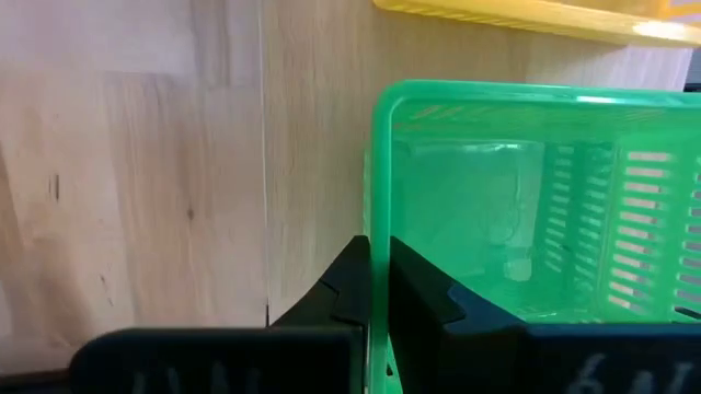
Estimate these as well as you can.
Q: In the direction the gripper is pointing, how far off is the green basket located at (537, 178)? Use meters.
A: 0.11 m.
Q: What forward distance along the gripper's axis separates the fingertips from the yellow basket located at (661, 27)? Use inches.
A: 4 in.
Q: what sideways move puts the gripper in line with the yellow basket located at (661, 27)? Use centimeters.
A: Right: 14 cm.
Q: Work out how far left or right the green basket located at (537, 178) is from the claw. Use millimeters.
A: Right: 99 mm.
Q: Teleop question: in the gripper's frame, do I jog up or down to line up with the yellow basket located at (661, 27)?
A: Up.
